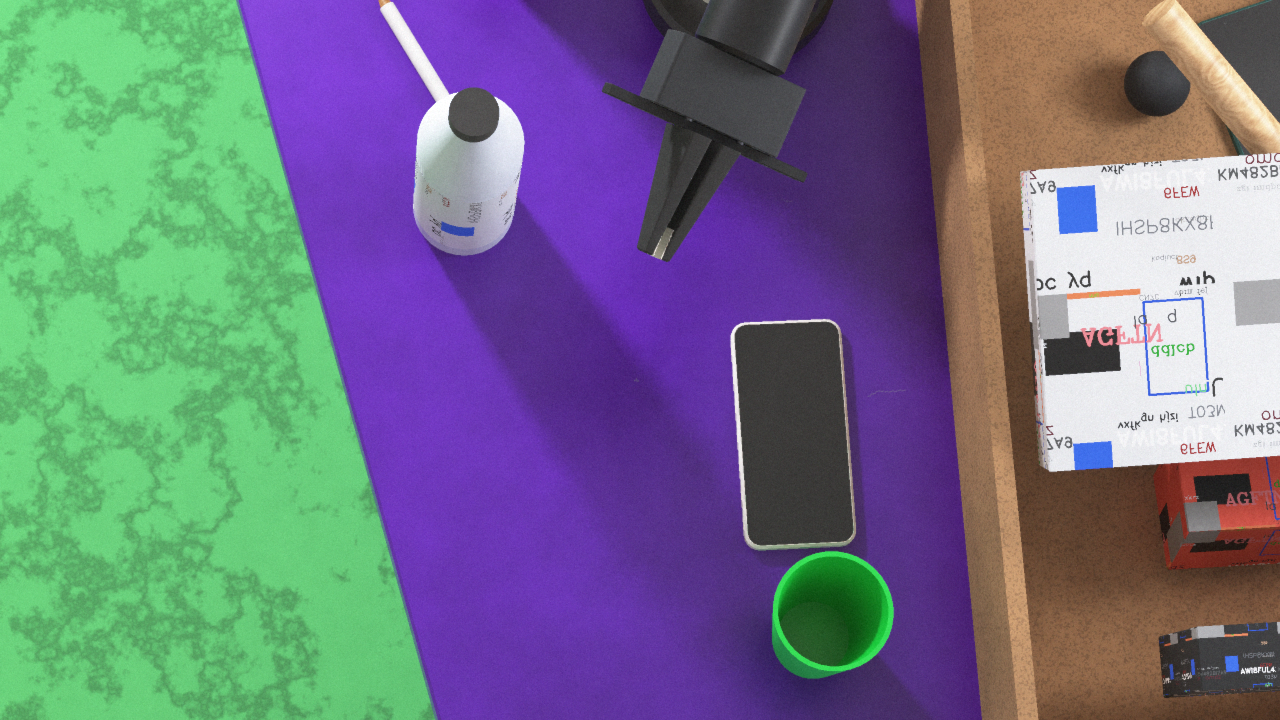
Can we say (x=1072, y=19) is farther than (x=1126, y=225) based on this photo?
Yes

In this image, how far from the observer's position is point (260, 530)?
10.361ft

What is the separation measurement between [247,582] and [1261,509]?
113.6 centimetres

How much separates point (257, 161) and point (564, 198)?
916 mm

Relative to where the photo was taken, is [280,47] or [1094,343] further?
[280,47]

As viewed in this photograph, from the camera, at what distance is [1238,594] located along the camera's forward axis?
2338mm

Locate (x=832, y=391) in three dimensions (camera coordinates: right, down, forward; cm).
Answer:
(12.2, 2.0, 234.3)

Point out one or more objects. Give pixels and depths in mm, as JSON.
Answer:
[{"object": "cup", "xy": [830, 615], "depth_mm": 2313}, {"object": "pen", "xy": [413, 50], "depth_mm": 2372}]

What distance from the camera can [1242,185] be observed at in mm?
2207

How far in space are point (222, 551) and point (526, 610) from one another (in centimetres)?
89.5

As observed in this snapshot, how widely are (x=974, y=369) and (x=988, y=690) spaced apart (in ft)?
0.654

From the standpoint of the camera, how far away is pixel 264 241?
3218 millimetres

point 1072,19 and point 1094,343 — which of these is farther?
point 1072,19

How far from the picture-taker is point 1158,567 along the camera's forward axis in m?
2.338

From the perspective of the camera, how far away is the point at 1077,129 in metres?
2.402

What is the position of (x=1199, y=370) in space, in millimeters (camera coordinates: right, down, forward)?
(336, 6, 2211)

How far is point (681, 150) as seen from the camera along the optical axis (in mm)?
2027

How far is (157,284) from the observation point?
3.202 meters
